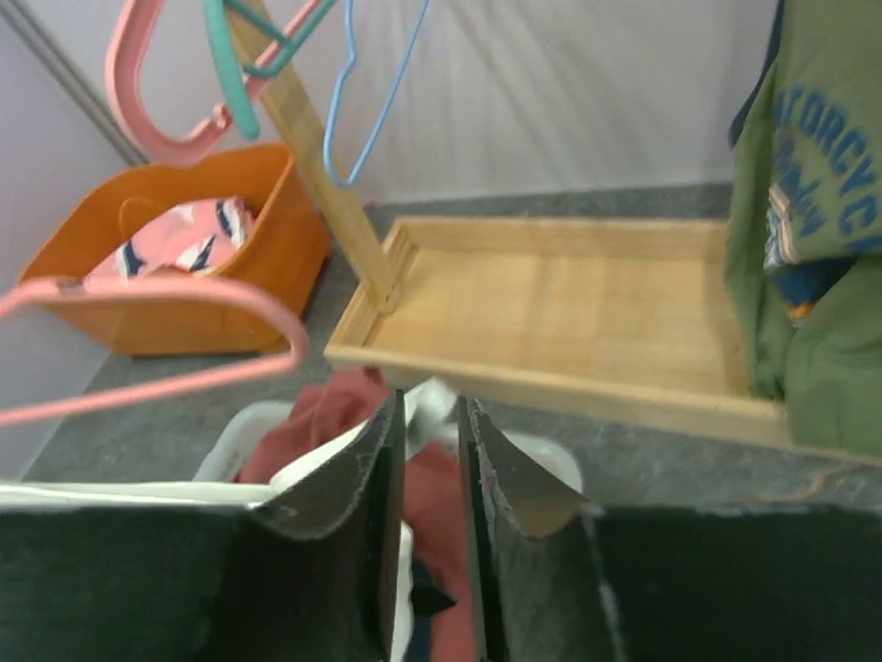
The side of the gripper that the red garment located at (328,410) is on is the left.
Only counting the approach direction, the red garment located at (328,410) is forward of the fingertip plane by 0.17 m.
